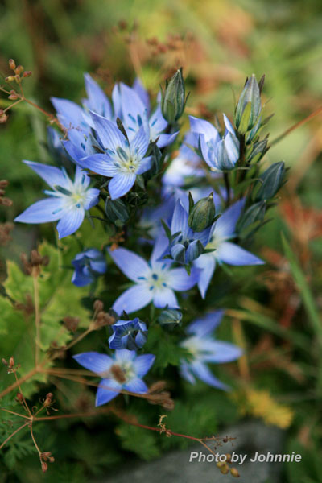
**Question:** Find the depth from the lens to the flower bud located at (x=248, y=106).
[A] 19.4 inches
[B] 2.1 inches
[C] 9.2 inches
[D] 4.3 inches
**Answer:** [C] 9.2 inches

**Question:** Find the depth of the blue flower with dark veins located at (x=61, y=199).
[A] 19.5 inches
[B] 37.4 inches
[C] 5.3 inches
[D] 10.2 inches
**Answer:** [D] 10.2 inches

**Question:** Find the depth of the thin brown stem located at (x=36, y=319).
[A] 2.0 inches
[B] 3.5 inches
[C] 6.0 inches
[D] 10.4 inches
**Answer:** [D] 10.4 inches

